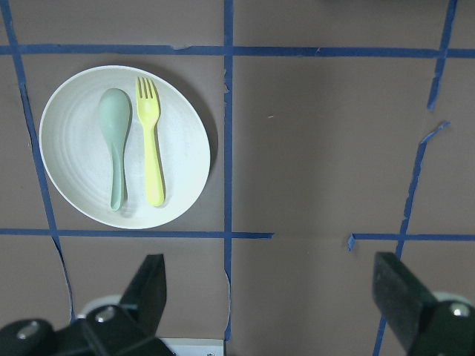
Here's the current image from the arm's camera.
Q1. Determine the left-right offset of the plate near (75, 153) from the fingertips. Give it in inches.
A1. In the left-right direction, the plate near (75, 153) is displaced from the claw by 8.8 in left.

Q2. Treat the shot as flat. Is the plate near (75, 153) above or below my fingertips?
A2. In the shot, the plate near (75, 153) is above the fingertips.

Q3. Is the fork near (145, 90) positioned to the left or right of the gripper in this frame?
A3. To reach the fork near (145, 90), the hand has to go left.

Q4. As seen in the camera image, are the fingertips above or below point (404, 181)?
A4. In the camera image, the fingertips are below point (404, 181).

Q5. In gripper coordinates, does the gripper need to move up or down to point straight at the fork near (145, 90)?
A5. To aim directly at the fork near (145, 90), the end effector must shift, in its own frame, up.

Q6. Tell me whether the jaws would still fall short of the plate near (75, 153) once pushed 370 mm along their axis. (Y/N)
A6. N.

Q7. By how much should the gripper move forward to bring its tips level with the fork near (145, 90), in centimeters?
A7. For the fingertips to be even with the fork near (145, 90), the arm must advance 25.3 cm.

